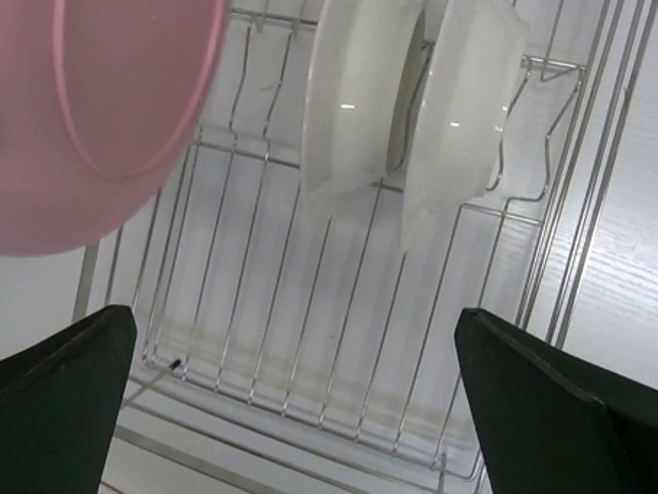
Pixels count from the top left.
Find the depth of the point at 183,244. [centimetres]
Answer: 48.5 cm.
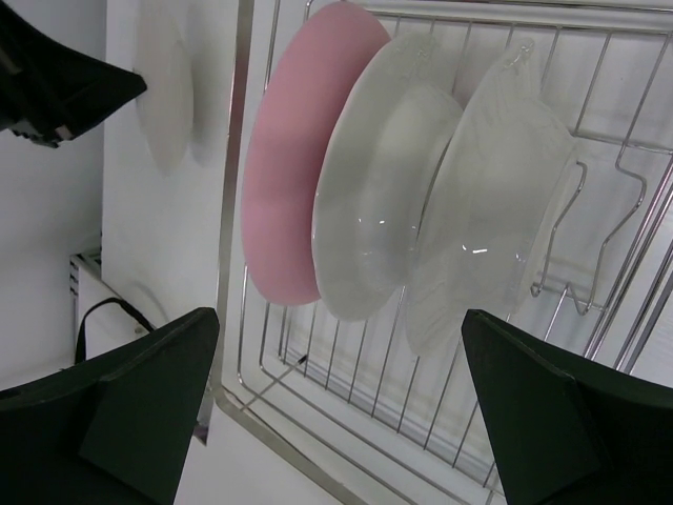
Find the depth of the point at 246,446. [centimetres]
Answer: 58.9 cm.
